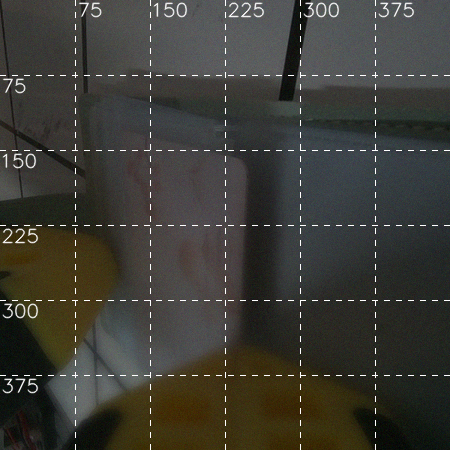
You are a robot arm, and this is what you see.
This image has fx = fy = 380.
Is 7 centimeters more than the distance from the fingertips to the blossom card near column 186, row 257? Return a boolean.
true
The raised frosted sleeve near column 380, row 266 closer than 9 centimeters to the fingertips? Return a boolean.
true
